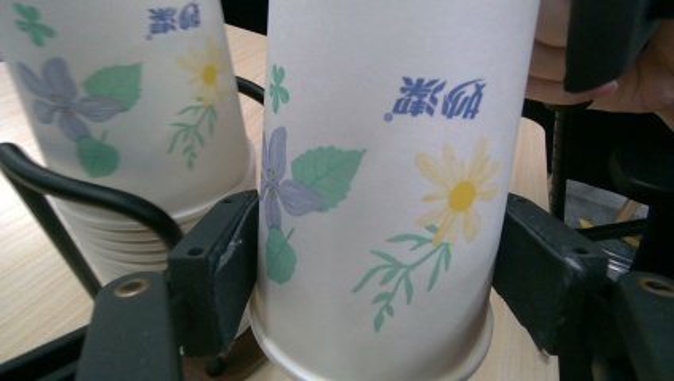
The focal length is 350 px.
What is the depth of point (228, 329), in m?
0.069
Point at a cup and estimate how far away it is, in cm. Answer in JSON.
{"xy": [382, 197], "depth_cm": 5.4}
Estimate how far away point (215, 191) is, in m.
0.119
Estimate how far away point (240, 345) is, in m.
0.182
